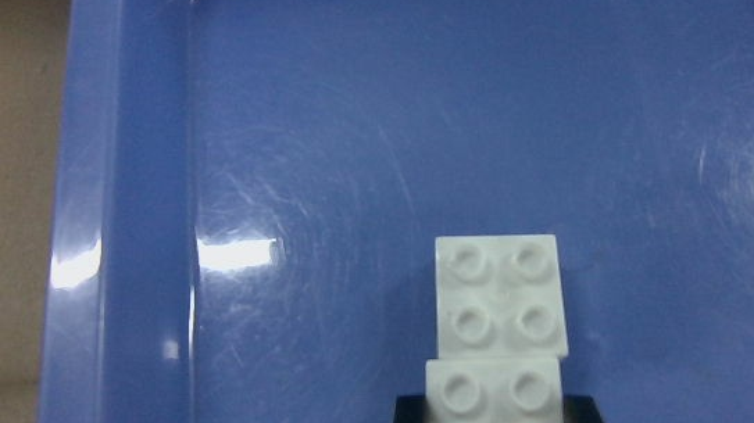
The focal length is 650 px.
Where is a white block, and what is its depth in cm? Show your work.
Position in the image: (497, 294)
Endpoints: (436, 298), (561, 295)
Apparent size = √((561 − 436)² + (298 − 295)²) = 125 px
Physical size ≈ 3.1 cm
Depth = focal length × physical size ÷ apparent size = 650 × 3.1 ÷ 125 = 16.1 cm
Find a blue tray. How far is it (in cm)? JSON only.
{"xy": [331, 71], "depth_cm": 21.2}
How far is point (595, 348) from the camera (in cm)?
17.7
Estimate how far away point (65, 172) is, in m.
0.17
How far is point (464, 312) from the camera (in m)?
0.16
